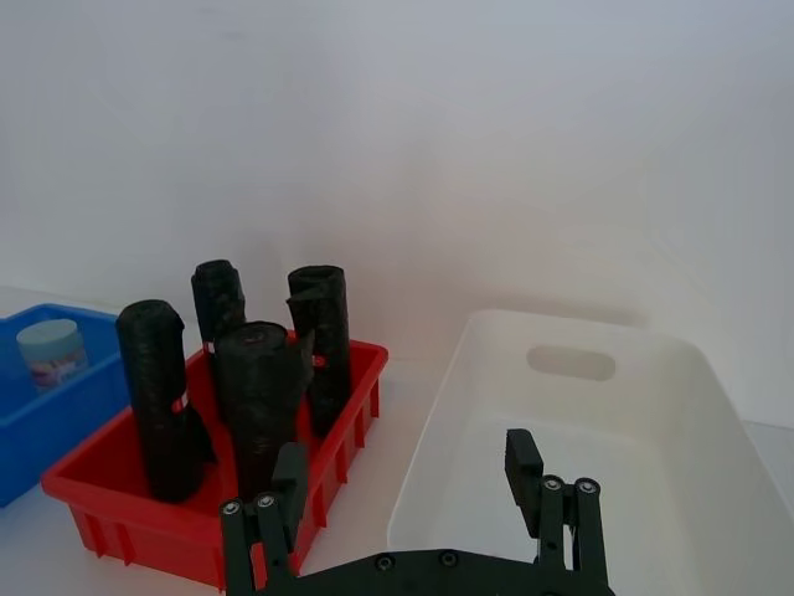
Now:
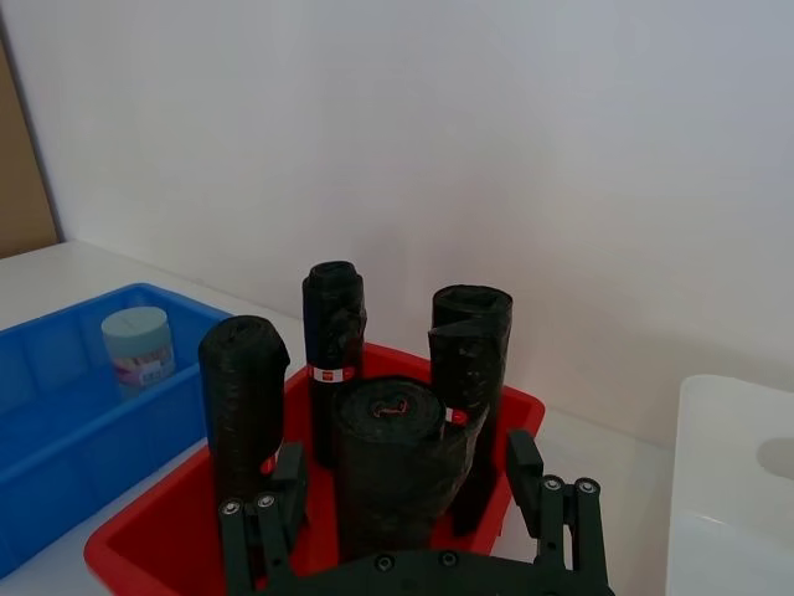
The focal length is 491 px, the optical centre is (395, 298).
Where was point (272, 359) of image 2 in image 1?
[171, 326]
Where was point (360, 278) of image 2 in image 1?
[236, 271]
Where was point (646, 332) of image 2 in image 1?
[460, 291]
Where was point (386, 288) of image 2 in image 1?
[267, 285]
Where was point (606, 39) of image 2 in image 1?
[396, 85]
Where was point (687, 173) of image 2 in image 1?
[464, 174]
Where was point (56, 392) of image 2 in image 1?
out of view
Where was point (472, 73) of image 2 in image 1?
[309, 111]
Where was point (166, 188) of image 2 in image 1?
[57, 219]
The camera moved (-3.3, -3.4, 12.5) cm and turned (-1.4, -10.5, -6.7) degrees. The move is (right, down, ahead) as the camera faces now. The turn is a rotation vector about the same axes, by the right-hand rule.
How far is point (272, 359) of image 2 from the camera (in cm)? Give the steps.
Match in image 1: (171, 326)
Lens distortion: small
With the camera's turn undone = (171, 326) rotated by (1.4, 10.5, 6.7) degrees = (271, 293)
Parallax in y = 293 - 359 = -66 px
Pixels from centre = 293 - 298 = -5 px
Depth = (focal length * move down - pixels from centre * move ahead) / parallax = (491 * (-3.4) - (-5) * 12.5) / (-66) = (-1669.4 - (-62.5)) / (-66) = -1606.9 / (-66) = 24.3 cm
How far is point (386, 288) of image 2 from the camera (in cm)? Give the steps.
Match in image 1: (267, 285)
Lens distortion: small
With the camera's turn undone = (267, 285) rotated by (1.4, 10.5, 6.7) degrees = (362, 264)
Parallax in x = 362 - 386 = -24 px
Pixels from centre = 362 - 395 = -33 px
Depth = (focal length * move right - pixels from centre * move ahead) / parallax = (491 * (-3.3) - (-33) * 12.5) / (-24) = (-1620.3 - (-412.5)) / (-24) = -1207.8 / (-24) = 50.3 cm
